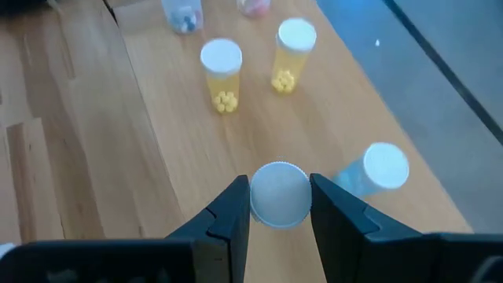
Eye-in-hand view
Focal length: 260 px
[request] Against the white cap @ (280,185), is the small bottle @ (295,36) farther from or nearer to the camera? Reply farther or closer.
[reply] Farther.
[request] On the screen, to get to the white cap @ (280,185), which vertical direction does the small bottle need to take?
[reply] Down.
[request] Is a finger opening of 1 cm too small for the small bottle? Reply YES or NO.
[reply] YES.
